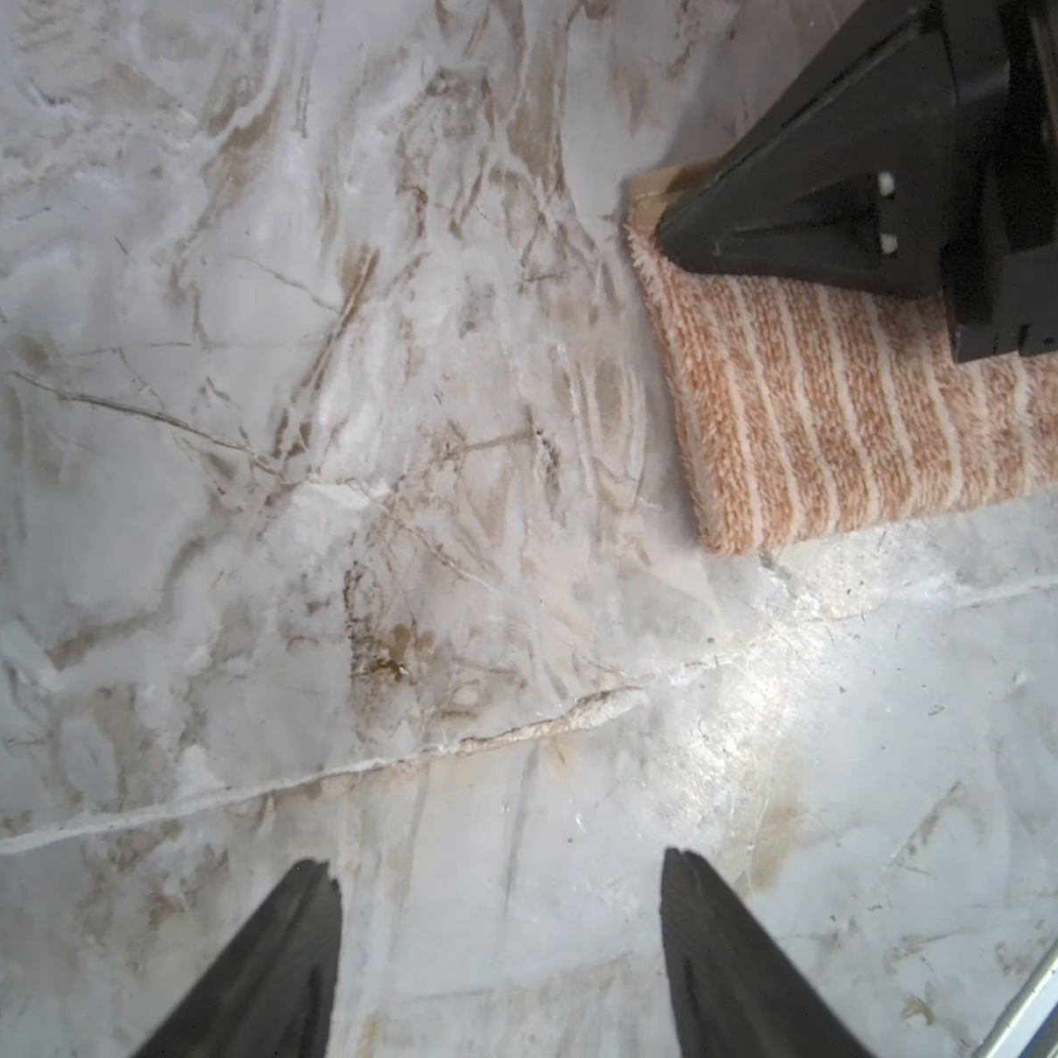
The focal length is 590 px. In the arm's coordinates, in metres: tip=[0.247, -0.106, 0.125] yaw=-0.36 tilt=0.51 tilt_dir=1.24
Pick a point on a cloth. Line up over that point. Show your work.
Cloth: pixel (883, 439)
Going straight down, the gripper lands at: (510, 713)
Error right in the image: about 0.125 m
Error up in the image: about 0.086 m
Image right, in the arm's axes = (cos(yaw), sin(yaw)) = (cos(-0.36), sin(-0.36)) = (0.936, -0.352)
Image up, in the arm's axes = (-sin(yaw), cos(yaw)) = (0.352, 0.936)
Move = error right * image right + error up * image up = 0.125 * (0.936, -0.352) + 0.086 * (0.352, 0.936) = (0.147, 0.036) m
Target = tip + move = (0.247, -0.106) + (0.147, 0.036) = (0.394, -0.070) m
Distance to move = sqrt(0.147^2 + 0.036^2) = 0.151 m
Already lined up (within 0.02 m)? 0.151 >= 0.02, so no
